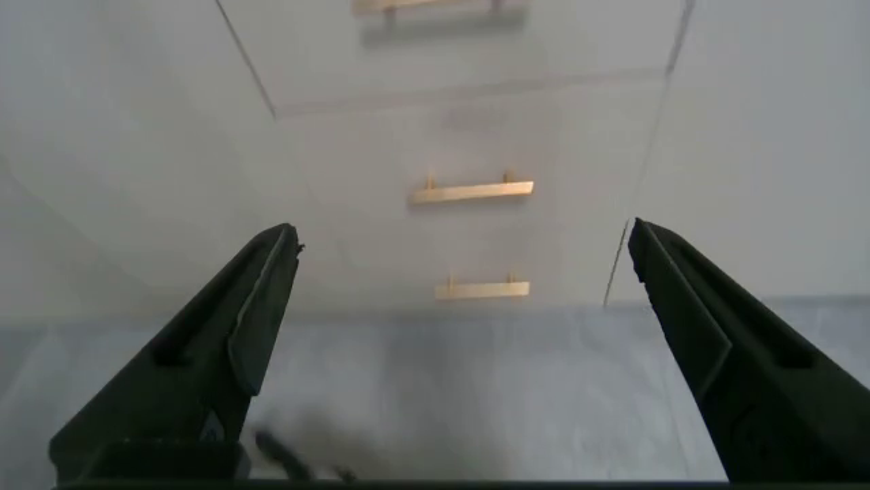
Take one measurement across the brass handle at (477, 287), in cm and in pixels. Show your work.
Physical size: about 15.6 cm
Edges: (435, 290), (529, 285)
Size in the image = sqrt((529 - 435)^2 + (290 - 285)^2) = 94 px
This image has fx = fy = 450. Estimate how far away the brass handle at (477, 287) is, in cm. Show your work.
Distance from the camera = focal length * physical size / size in the image = 450 * 15.6 / 94 = 74.7 cm
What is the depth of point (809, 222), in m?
0.576
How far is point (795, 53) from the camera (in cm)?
39.0
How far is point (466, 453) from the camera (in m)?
0.721
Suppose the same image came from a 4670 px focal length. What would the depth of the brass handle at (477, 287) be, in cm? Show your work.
Distance from the camera = focal length * physical size / size in the image = 4670 * 15.6 / 94 = 775.0 cm
